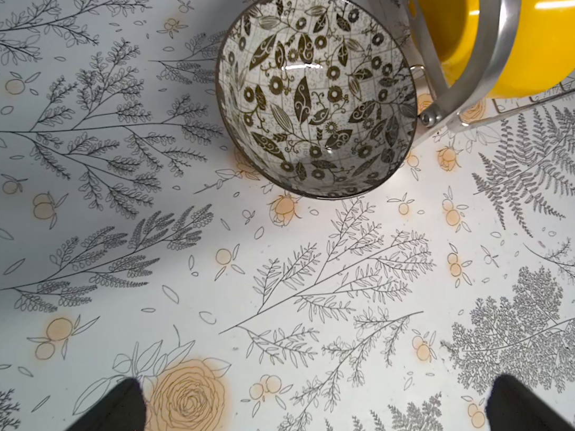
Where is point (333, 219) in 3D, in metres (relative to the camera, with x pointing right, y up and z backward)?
(0.033, -0.002, -0.245)

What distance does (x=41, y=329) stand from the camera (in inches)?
7.87

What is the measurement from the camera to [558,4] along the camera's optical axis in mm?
151

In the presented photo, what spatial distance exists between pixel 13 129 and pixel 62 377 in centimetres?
12.9

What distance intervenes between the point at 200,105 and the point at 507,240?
0.834 feet

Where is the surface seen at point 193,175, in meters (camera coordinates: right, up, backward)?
(-0.058, 0.024, -0.228)

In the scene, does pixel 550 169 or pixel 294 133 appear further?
pixel 550 169

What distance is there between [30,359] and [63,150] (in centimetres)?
10.5

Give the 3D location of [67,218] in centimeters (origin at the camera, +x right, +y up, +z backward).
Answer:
(-12.2, -0.1, -20.9)

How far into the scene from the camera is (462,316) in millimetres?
258

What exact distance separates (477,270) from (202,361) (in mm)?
206

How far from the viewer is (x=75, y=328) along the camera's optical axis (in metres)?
0.203

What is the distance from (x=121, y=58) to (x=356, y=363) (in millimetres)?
237

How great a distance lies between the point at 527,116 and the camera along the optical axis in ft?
0.989

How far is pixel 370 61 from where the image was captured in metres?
0.222

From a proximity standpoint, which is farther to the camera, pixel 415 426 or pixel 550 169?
pixel 550 169

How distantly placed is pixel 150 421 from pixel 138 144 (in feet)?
0.482

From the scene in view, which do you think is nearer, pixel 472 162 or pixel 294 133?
pixel 294 133

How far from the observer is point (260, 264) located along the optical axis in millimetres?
230

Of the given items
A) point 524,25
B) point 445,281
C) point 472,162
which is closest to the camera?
point 524,25

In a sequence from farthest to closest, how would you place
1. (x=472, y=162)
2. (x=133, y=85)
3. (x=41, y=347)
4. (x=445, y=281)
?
(x=472, y=162) → (x=445, y=281) → (x=133, y=85) → (x=41, y=347)

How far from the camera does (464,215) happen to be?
0.887 ft

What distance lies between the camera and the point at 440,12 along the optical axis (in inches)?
7.24
